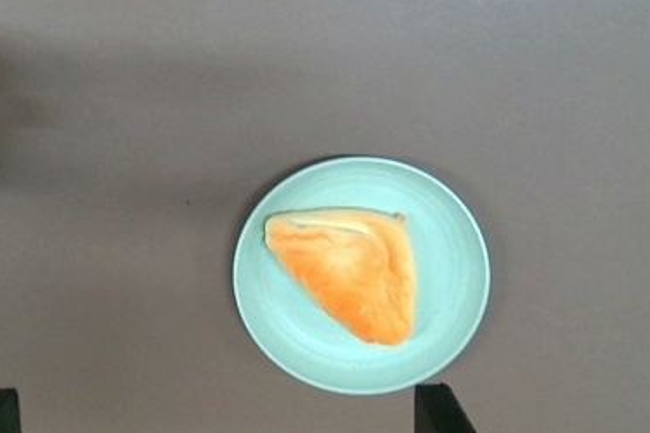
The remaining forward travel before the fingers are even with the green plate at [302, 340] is 0.381 m.
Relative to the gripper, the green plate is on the right.
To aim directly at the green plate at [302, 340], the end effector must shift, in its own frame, down.
